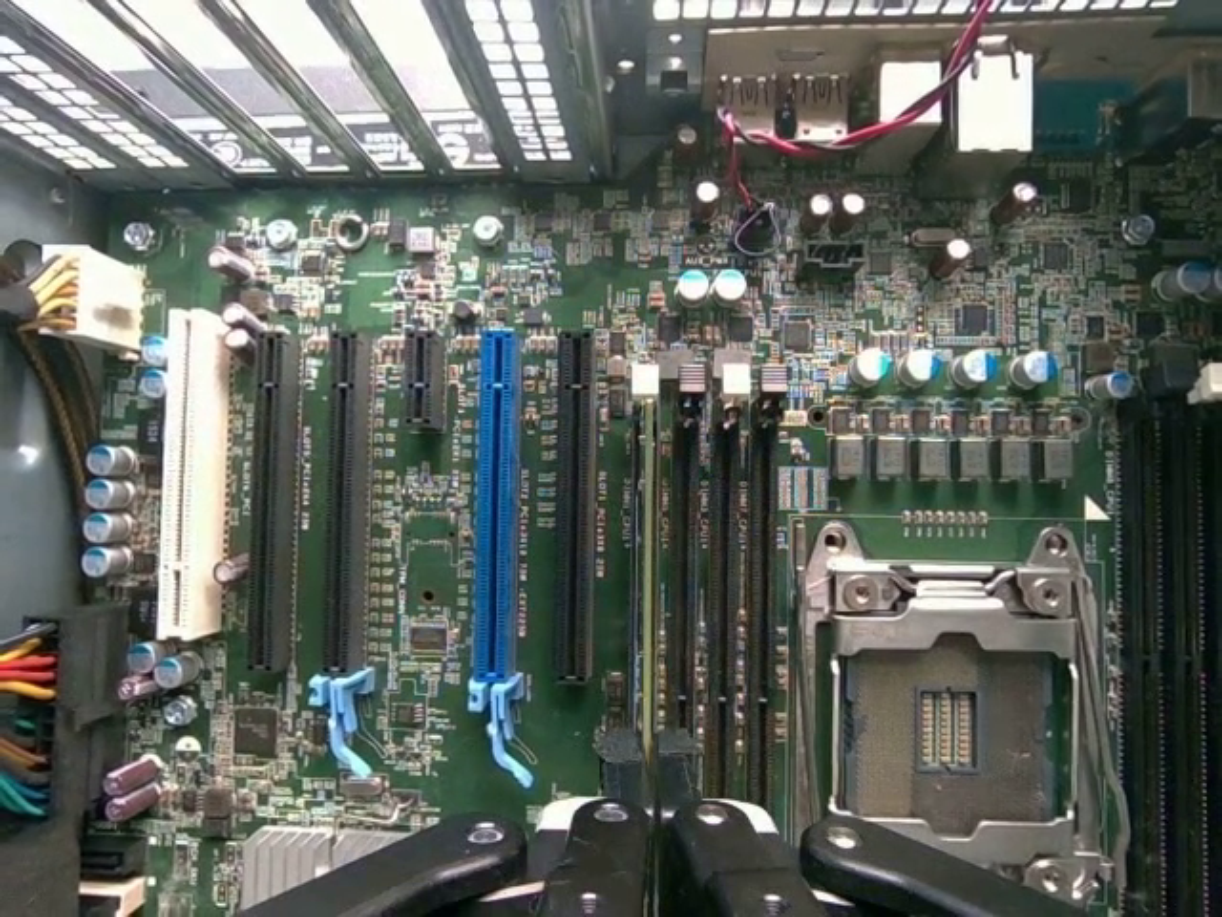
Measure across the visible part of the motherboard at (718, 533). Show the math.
Real size: about 27.1 cm
Opposite edges: (117, 536), (1131, 532)
Size in the image = sqrt((1131 - 117)^2 + (536 - 532)^2) = 1014 px
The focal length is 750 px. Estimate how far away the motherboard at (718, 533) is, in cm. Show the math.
Depth = focal length * real size / size in the image = 750 * 27.1 / 1014 = 20.0 cm
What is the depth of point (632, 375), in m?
0.182
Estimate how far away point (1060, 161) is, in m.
0.197
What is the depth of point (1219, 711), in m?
0.187
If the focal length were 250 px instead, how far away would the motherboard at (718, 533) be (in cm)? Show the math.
Depth = focal length * real size / size in the image = 250 * 27.1 / 1014 = 6.7 cm
